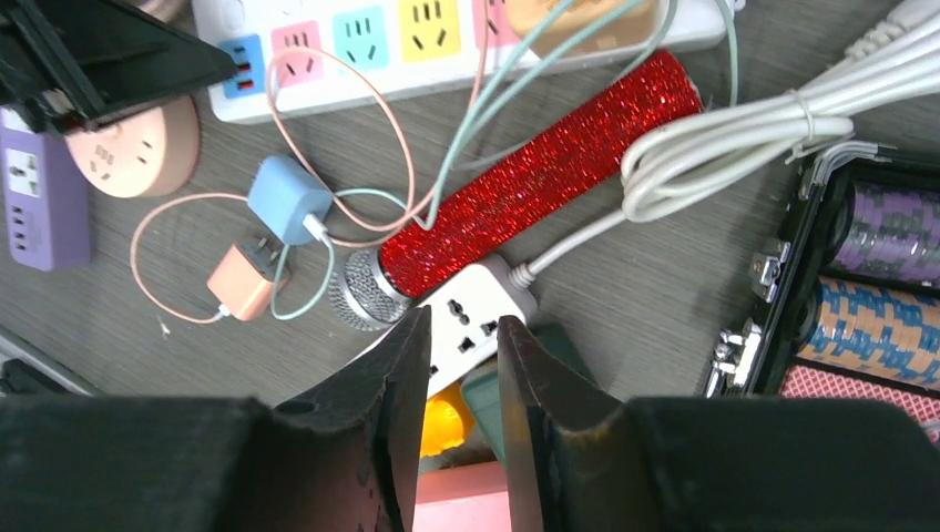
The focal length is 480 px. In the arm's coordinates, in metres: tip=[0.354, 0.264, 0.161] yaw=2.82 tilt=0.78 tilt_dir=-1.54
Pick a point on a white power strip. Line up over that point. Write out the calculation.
White power strip: at (416, 55)
Spot straight below the gripper: (544, 261)
Offset right in the picture ≈ -0.068 m
Offset up in the picture ≈ 0.111 m
Picture right, in the arm's axes = (cos(yaw), sin(yaw)) = (cos(2.82), sin(2.82)) = (-0.949, 0.316)
Picture up, in the arm's axes = (-sin(yaw), cos(yaw)) = (-0.316, -0.949)
Move = offset right × picture right + offset up × picture up = -0.068 × (-0.949, 0.316) + 0.111 × (-0.316, -0.949) = (0.029, -0.127) m
Goal = tip + move = (0.354, 0.264) + (0.029, -0.127) = (0.383, 0.137) m
Length of the move = √(0.029² + (-0.127)²) = 0.130 m
Lined up before moving (within 0.02 m)? 0.130 ≥ 0.02, so no
